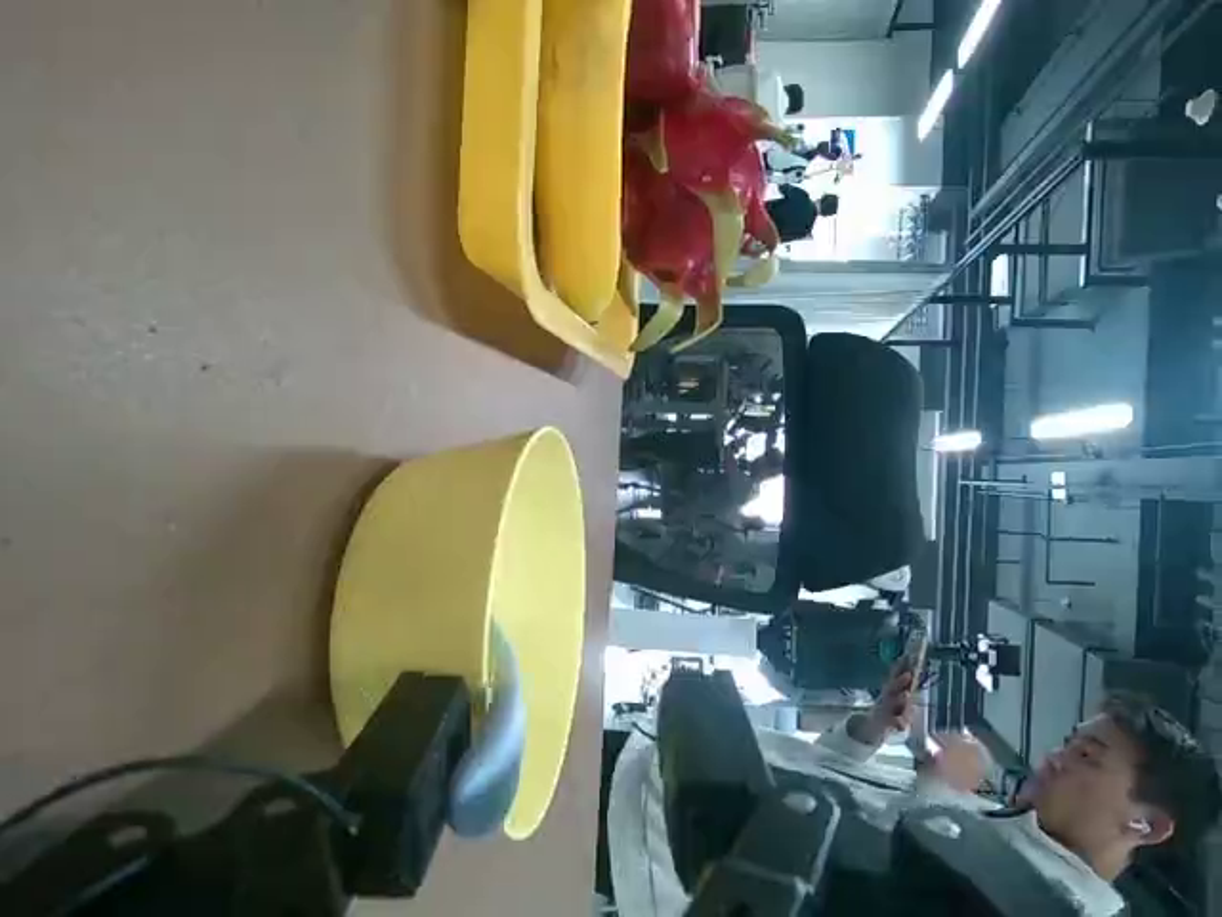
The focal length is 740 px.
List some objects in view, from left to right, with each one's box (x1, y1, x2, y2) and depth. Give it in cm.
1. yellow bowl: [330, 428, 584, 839], 17.7 cm
2. yellow plastic basket: [458, 0, 638, 378], 32.7 cm
3. black office chair: [615, 306, 924, 613], 118.5 cm

